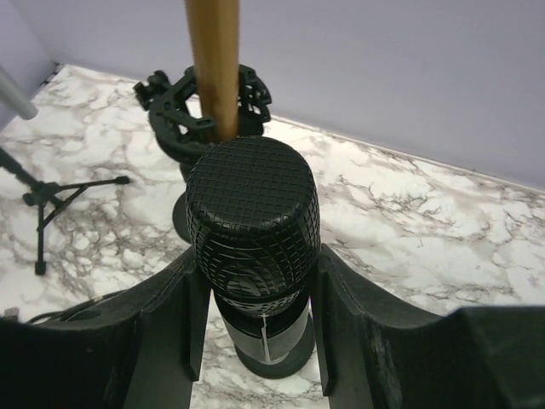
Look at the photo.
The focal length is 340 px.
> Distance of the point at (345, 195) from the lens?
The depth is 56.1 centimeters.
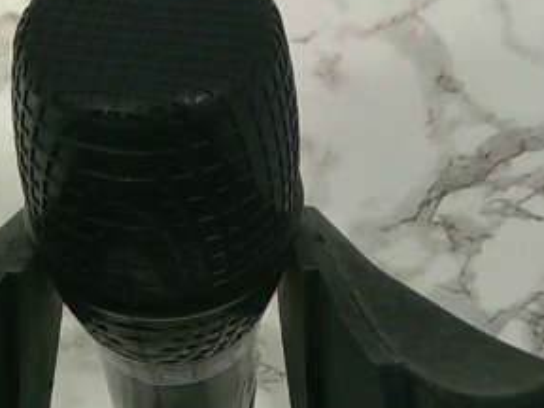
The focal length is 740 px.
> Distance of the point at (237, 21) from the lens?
The depth is 9.3 centimeters.
